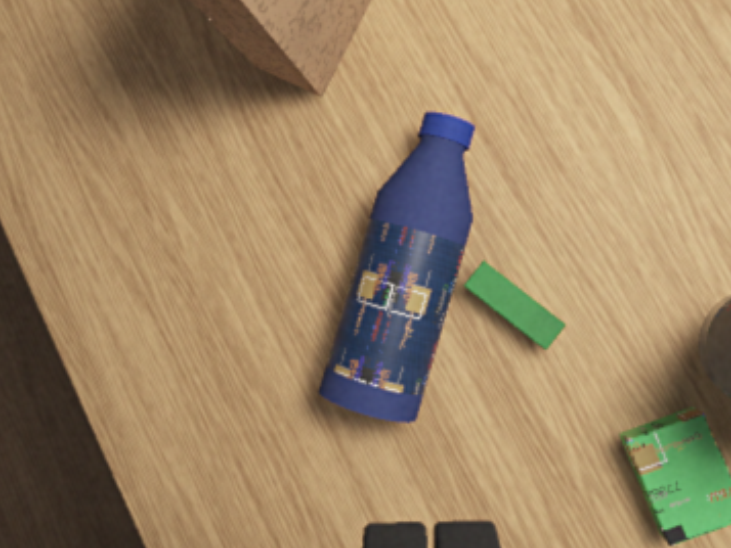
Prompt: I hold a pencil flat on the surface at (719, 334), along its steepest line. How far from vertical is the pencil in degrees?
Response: 0

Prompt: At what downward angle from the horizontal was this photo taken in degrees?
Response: 80

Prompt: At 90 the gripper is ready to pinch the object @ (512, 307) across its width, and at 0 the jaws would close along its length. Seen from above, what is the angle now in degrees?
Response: 40

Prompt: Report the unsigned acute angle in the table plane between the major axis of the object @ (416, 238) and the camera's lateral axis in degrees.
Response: 73

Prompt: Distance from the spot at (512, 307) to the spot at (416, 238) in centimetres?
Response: 7.1

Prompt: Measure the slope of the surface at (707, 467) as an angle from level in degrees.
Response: 0

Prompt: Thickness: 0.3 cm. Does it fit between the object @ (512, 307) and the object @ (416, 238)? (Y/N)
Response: Y

